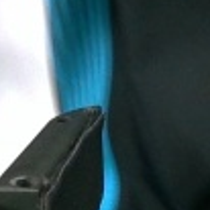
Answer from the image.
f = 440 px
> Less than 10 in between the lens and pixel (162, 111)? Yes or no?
Yes.
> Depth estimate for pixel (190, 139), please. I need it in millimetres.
153 mm.
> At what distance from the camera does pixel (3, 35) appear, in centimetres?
38 cm.
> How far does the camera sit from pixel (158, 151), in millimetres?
160 mm.
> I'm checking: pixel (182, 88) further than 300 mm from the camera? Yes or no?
No.
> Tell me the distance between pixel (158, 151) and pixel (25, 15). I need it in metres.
0.26 m.
